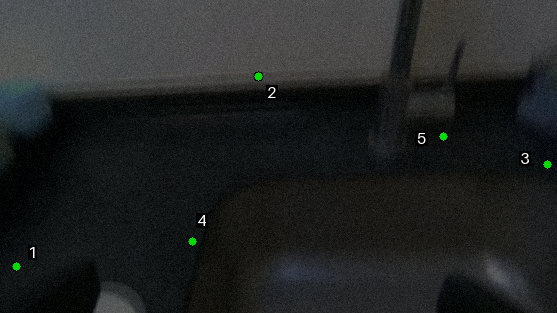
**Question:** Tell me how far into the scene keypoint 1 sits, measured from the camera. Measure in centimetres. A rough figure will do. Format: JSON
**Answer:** {"result_cm": 32}

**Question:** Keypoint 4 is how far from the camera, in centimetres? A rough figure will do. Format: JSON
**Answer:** {"result_cm": 32}

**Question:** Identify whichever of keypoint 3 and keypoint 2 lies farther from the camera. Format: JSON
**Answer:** {"result": "keypoint 2"}

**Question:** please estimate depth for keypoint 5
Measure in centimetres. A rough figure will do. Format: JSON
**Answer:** {"result_cm": 41}

